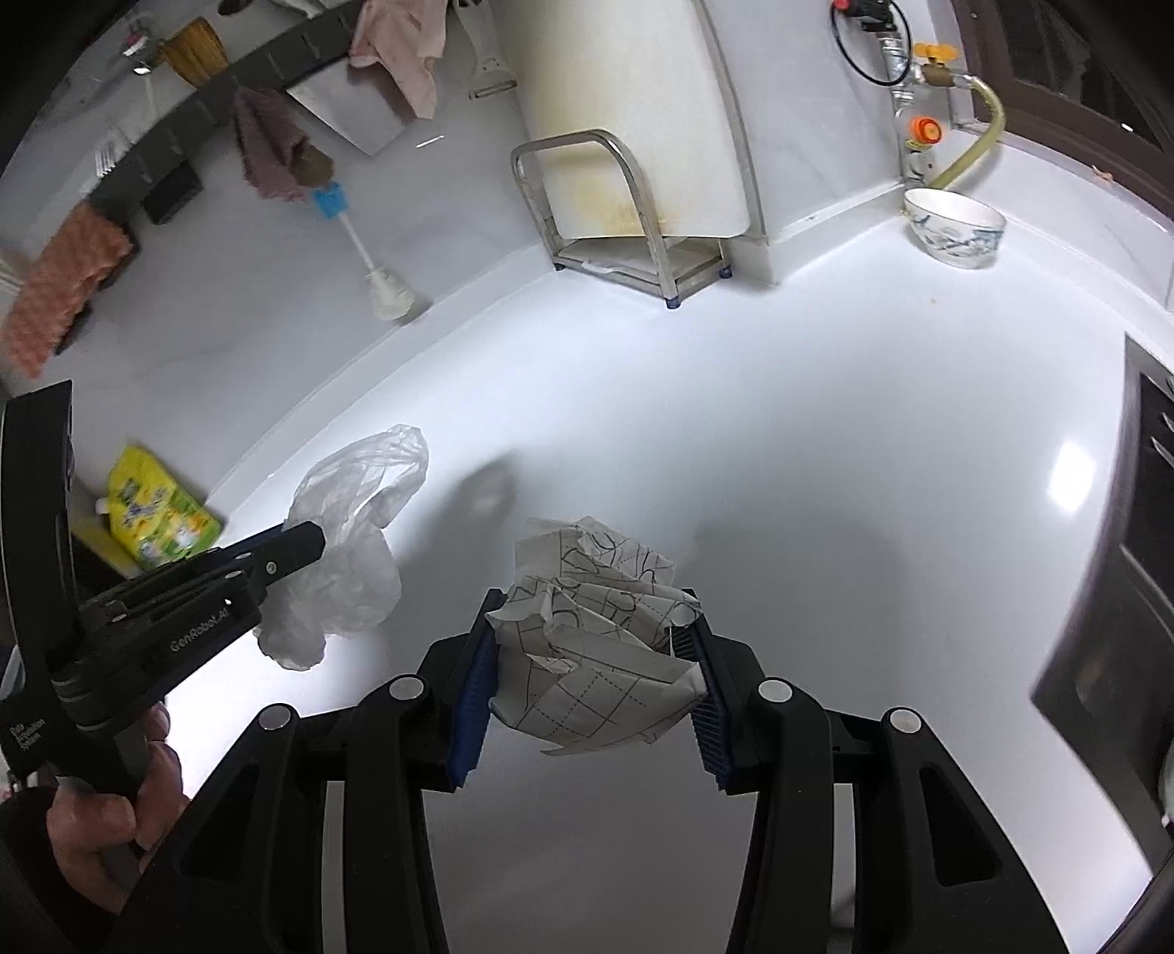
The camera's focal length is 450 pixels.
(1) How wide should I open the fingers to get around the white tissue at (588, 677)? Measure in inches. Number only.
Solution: 1.6
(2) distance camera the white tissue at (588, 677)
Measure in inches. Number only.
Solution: 3.5
